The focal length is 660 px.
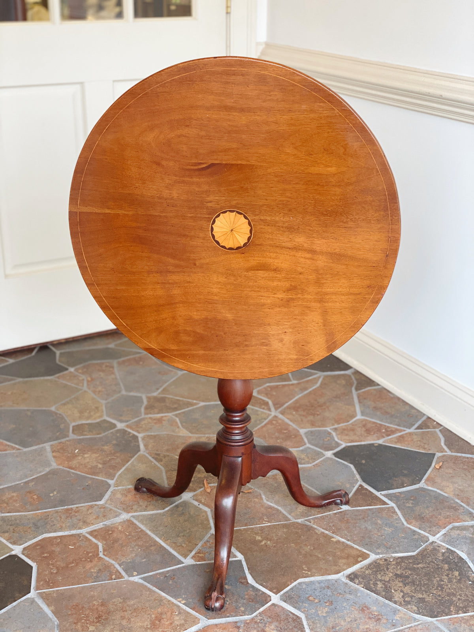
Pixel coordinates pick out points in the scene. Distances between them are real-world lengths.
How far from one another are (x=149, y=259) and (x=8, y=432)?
1067mm

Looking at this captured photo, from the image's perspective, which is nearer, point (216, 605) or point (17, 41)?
point (216, 605)

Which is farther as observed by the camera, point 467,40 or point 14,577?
point 467,40

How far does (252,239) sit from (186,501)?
873 mm

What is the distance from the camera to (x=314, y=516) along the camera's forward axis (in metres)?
1.80

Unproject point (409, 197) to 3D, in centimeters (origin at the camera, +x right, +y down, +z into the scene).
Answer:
(58, -40, 223)

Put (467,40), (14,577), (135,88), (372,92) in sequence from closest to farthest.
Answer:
(135,88), (14,577), (467,40), (372,92)

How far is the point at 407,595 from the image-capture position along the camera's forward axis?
5.07 ft

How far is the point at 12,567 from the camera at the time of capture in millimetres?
1606

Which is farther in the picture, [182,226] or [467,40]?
[467,40]

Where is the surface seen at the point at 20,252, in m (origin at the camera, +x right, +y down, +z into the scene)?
(-0.85, -0.25, 2.58)

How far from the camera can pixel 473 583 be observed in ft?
5.18

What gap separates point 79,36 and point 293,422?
5.23 ft

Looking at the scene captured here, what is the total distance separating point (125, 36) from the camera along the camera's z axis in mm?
2494

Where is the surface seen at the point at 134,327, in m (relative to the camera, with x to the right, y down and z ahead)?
(-0.22, 0.02, 1.42)

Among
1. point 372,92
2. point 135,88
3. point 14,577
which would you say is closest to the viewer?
point 135,88

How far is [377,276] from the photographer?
1.34 meters

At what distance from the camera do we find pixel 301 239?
132 centimetres

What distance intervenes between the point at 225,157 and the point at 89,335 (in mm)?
1665

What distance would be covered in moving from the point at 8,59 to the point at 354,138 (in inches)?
62.9

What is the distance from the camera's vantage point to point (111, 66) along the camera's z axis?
8.23 feet

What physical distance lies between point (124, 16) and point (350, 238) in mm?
1647

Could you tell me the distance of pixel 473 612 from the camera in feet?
4.93
